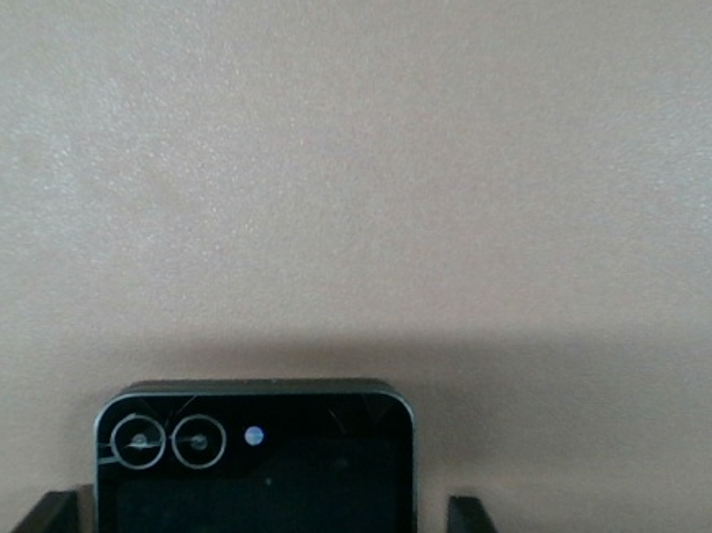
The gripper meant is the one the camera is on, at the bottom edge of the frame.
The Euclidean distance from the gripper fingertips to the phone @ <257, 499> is 0.03 m.
